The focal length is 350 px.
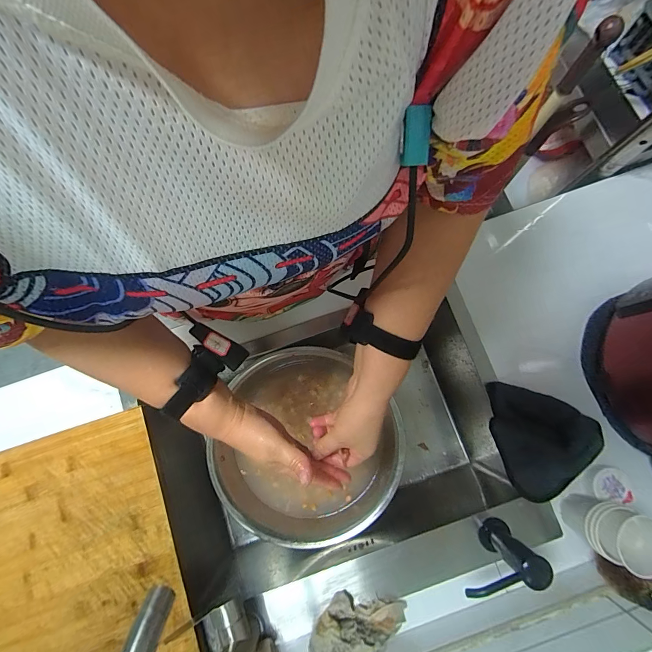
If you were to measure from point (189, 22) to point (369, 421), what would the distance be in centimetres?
34.4

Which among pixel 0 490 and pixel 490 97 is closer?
pixel 490 97

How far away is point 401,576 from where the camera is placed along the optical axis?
2.189 feet

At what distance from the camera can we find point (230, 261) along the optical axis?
213 millimetres

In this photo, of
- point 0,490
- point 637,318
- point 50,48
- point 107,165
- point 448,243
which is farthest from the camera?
point 0,490

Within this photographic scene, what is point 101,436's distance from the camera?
0.529m

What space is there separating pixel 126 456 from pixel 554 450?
2.035ft

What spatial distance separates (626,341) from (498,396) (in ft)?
0.594

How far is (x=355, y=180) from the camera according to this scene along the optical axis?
190 mm

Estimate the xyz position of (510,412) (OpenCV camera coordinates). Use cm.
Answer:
(27.8, 13.0, 52.4)

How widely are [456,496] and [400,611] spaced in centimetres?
25.9

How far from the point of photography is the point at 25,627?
0.492m

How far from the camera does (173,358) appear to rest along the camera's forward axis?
0.370 metres

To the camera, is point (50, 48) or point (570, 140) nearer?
point (50, 48)

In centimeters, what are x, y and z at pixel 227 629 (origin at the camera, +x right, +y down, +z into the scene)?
(-12.9, 39.7, 45.6)

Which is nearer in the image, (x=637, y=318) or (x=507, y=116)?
(x=507, y=116)

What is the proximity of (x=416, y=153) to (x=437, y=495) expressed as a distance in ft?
2.284

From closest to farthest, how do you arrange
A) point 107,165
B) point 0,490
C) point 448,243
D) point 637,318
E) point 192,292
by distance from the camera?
point 107,165 → point 192,292 → point 448,243 → point 637,318 → point 0,490

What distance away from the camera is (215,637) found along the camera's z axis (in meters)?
0.510

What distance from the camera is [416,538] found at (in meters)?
0.702

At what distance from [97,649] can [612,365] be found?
824 millimetres

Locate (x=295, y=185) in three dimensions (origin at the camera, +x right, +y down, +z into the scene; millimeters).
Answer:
(-16, -74, 185)

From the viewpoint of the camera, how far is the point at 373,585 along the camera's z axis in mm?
674
